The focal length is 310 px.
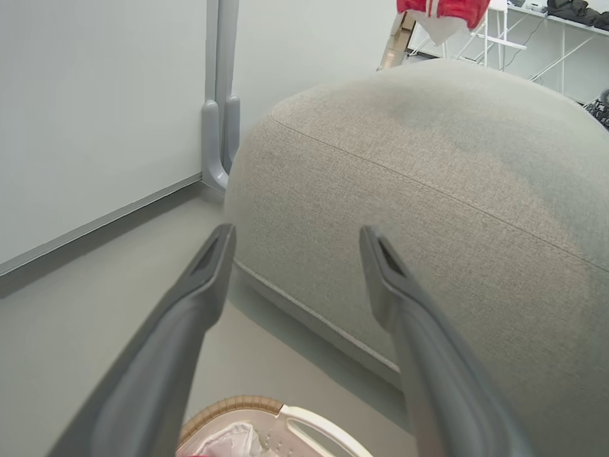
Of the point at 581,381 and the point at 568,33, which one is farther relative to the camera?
the point at 568,33

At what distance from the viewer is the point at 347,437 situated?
0.862ft

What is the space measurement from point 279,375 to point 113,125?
1.506 feet

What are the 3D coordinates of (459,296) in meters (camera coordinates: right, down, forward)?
(0.147, 0.063, 0.298)

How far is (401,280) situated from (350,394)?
44.5 cm

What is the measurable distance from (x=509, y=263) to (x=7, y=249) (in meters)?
0.612

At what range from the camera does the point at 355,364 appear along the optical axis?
49.5cm

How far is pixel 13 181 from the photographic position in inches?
14.52

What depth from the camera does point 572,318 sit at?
10.48 inches

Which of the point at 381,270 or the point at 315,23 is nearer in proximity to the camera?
the point at 381,270

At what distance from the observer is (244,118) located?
728mm

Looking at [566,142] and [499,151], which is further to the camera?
[566,142]

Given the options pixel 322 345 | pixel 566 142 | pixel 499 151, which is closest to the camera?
pixel 499 151

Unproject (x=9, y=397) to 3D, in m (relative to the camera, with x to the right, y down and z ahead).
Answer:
(-0.365, 0.211, 0.350)

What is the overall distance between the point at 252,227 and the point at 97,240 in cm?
36.5

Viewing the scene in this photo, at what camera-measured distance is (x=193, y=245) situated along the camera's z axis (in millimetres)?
612

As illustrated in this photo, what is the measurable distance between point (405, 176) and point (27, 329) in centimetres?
54.9

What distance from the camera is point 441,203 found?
0.296m

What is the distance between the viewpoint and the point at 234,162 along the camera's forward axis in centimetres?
41.0

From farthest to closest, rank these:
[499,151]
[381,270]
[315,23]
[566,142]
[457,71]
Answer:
1. [315,23]
2. [457,71]
3. [566,142]
4. [499,151]
5. [381,270]

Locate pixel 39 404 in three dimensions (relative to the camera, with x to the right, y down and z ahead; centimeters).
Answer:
(-32.6, 21.8, 35.3)

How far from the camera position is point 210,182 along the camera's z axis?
2.240 feet

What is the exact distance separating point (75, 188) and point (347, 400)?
518 mm
